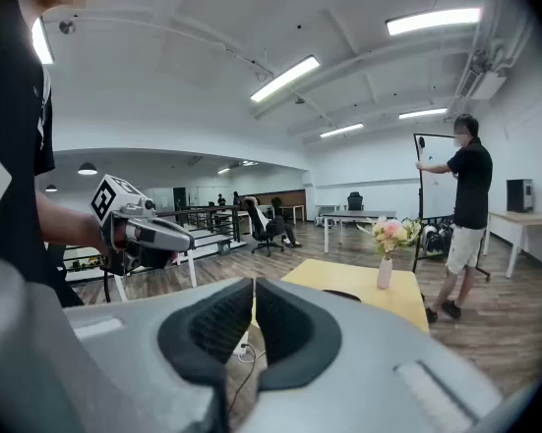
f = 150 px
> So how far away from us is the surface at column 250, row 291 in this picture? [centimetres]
10.3 cm
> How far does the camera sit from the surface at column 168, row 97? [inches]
77.9 in
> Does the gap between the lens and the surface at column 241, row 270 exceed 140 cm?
yes
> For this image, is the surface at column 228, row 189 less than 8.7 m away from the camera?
yes
